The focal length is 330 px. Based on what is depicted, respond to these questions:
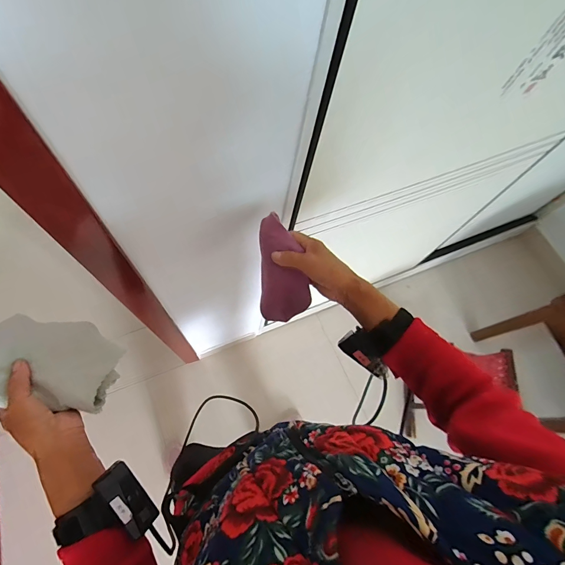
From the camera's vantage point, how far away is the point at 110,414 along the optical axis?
3.684 feet

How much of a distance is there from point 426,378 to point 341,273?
16.7cm

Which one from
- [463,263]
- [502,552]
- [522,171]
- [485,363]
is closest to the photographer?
[502,552]

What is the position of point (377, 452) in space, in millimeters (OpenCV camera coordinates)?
(75, 140, 276)

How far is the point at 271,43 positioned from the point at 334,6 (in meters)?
0.075

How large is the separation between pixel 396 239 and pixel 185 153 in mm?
1171

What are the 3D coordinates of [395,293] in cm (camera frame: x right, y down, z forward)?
(52.1, 5.6, 163.4)

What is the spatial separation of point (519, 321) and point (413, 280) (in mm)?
407

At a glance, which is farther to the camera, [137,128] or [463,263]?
[463,263]

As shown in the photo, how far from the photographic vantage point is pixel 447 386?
0.415 m

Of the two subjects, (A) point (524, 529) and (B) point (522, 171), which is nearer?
(A) point (524, 529)

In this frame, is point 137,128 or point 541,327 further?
point 541,327

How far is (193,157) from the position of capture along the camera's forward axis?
0.472 m

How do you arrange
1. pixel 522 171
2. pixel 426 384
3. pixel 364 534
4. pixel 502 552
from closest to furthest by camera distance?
pixel 502 552, pixel 364 534, pixel 426 384, pixel 522 171

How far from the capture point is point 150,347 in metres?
1.287

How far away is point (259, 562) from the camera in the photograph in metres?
0.199

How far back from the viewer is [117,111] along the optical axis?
406 millimetres

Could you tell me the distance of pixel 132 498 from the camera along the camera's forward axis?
11.96 inches

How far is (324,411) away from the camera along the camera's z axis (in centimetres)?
131.5

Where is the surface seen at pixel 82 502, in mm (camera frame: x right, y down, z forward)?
(-198, 218, 300)

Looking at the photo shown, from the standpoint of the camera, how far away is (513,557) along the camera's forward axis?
0.184m

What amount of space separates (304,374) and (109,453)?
2.562 ft

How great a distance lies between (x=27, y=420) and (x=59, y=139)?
33.6cm
